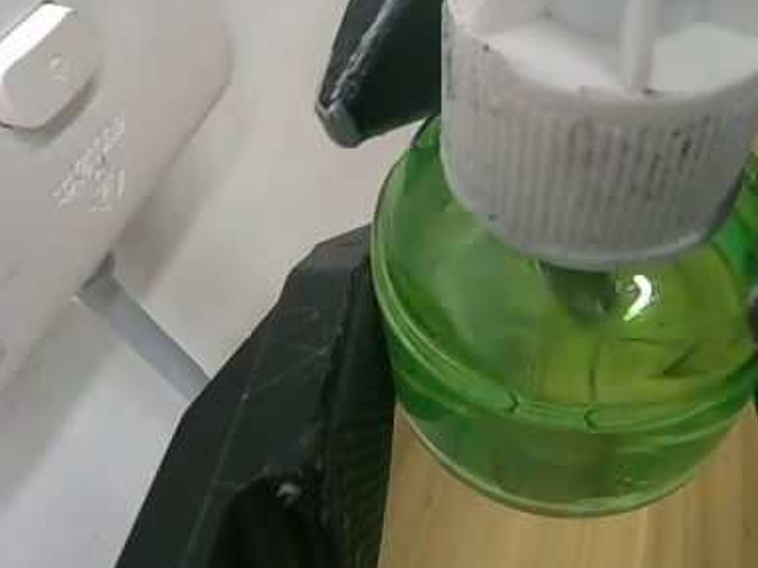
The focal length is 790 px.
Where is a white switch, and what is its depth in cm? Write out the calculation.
Location: (40, 66)
Opposite edges: (7, 33), (71, 103)
Span in pixels = √((71 − 7)² + (103 − 33)²) = 95 px
True span ≈ 1.3 cm
Depth = focal length × true span / span in pixels = 790 × 1.3 / 95 = 10.8 cm
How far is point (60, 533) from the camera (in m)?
0.169
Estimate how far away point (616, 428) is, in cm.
6.9
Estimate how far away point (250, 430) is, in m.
0.061
